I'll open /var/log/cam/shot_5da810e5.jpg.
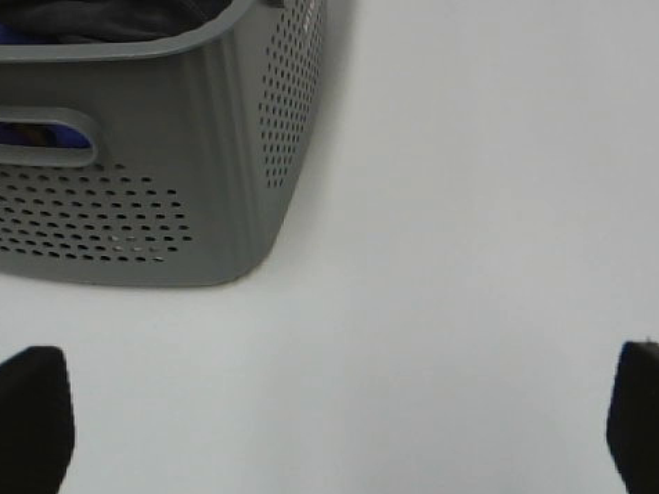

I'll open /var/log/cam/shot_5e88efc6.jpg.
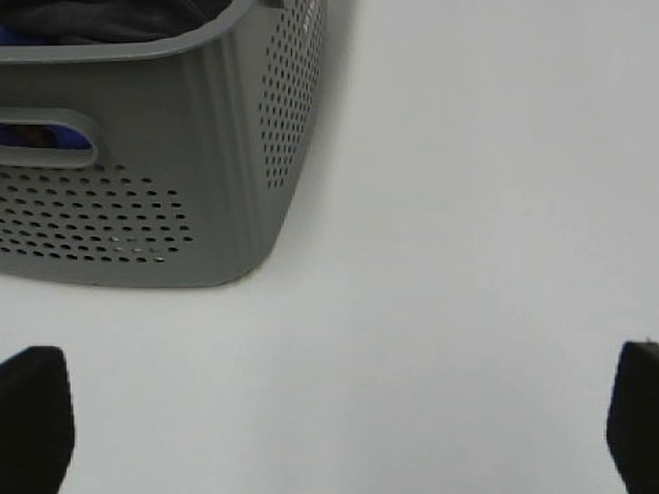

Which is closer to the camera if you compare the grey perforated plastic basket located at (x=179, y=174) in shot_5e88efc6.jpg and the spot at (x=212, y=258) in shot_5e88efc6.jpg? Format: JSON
{"value": "grey perforated plastic basket located at (x=179, y=174) in shot_5e88efc6.jpg"}
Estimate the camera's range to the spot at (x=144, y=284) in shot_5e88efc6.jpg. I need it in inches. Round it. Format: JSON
{"value_in": 17}
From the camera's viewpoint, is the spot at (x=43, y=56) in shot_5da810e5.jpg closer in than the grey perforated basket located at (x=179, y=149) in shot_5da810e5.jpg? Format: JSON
{"value": true}
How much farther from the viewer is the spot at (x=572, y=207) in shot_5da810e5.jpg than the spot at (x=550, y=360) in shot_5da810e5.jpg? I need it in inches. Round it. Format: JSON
{"value_in": 3}
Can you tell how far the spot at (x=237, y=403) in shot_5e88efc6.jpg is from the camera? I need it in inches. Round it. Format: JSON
{"value_in": 15}
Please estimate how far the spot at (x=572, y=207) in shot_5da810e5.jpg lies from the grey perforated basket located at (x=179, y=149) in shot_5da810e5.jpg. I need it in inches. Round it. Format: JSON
{"value_in": 11}
